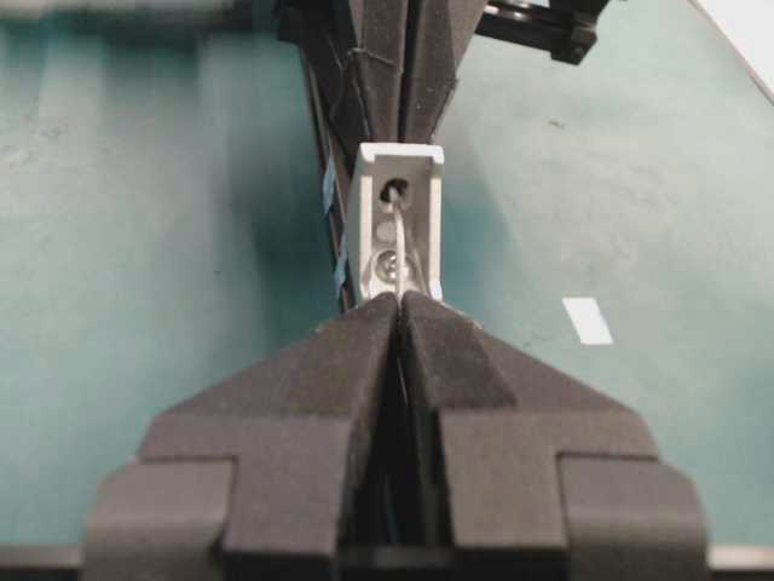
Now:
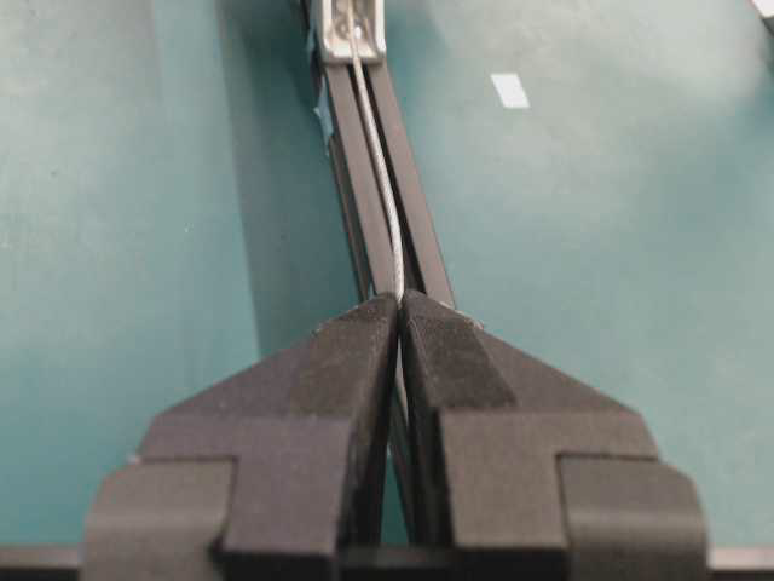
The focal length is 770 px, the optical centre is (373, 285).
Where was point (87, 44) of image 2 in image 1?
[62, 250]
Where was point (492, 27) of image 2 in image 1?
[561, 232]
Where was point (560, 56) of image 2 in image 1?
[644, 272]
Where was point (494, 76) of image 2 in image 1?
[567, 301]
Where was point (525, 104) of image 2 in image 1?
[607, 340]
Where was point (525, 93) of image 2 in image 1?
[606, 325]
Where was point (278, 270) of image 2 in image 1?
out of view
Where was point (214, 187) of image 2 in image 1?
hidden
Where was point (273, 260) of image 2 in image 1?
out of view
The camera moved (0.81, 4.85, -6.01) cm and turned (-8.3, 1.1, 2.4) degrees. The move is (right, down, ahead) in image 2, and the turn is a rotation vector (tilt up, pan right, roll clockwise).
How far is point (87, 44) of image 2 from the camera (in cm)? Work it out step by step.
Match in image 1: (62, 250)
Lens distortion: small
Corrected for the turn = (62, 250) rotated by (8.3, -1.1, -2.4) degrees = (36, 150)
Shift in y = 150 - 44 = 106 px
Pixels from centre = 150 - 285 = -135 px
Depth = (focal length * move down - pixels from centre * move ahead) / shift = (770 * 4.85 - (-135) * (-6.01)) / 106 = (3734.5 - 811.35) / 106 = 2923.15 / 106 = 27.6 cm
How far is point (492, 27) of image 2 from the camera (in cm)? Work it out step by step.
Match in image 1: (561, 232)
Lens distortion: small
Corrected for the turn = (561, 232) rotated by (8.3, -1.1, -2.4) degrees = (544, 111)
Shift in y = 111 - 27 = 84 px
Pixels from centre = 111 - 285 = -174 px
Depth = (focal length * move down - pixels from centre * move ahead) / shift = (770 * 4.85 - (-174) * (-6.01)) / 84 = (3734.5 - 1045.74) / 84 = 2688.76 / 84 = 32.0 cm
